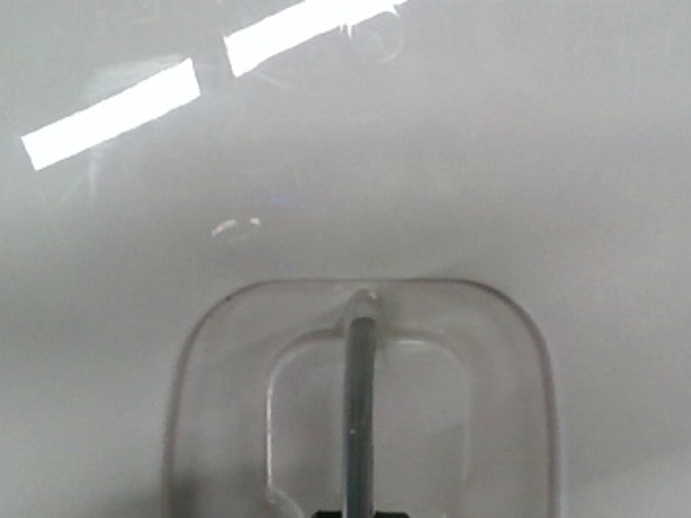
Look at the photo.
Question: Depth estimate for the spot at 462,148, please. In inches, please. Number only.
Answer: 6.7

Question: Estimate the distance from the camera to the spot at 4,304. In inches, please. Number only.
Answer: 6.6

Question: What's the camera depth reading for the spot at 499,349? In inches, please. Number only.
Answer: 7.2

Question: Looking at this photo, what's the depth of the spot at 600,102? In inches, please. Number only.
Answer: 6.7

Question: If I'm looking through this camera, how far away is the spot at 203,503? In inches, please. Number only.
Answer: 7.2

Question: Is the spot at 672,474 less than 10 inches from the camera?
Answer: yep

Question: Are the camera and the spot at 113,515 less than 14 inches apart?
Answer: yep

